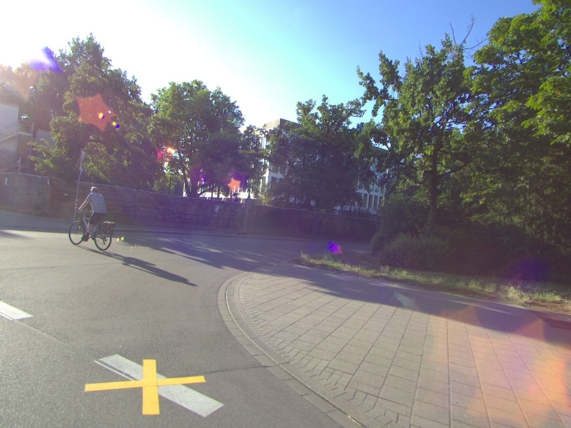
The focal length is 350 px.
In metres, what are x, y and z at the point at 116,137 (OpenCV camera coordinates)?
(-10.73, -4.66, 21.99)

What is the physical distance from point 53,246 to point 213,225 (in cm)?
1575

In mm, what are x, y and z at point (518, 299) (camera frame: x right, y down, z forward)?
(6486, 2301, 10126)

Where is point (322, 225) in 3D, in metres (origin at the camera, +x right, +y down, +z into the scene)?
(3.34, 1.08, 32.80)

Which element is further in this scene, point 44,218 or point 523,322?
point 44,218

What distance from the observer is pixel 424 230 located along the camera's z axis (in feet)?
53.8

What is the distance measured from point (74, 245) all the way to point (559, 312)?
13635 millimetres

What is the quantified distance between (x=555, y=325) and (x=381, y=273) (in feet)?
18.9

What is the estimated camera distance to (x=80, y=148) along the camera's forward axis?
2006 cm

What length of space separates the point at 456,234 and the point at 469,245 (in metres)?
0.80

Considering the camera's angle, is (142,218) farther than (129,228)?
Yes

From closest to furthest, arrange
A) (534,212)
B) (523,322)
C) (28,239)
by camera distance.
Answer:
1. (523,322)
2. (28,239)
3. (534,212)

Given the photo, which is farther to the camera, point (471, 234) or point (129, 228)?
point (129, 228)

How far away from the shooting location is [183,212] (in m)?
24.1

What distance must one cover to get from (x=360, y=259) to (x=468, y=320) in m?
10.3

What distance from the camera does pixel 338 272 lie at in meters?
12.3

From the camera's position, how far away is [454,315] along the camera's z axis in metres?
7.11

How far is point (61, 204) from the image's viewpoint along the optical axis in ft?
64.0

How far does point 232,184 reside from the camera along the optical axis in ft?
99.1

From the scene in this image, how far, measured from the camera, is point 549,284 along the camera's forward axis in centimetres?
1347

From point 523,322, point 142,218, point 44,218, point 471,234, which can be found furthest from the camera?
point 142,218

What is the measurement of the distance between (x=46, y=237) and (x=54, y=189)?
28.7 ft

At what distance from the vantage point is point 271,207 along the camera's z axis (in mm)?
34085
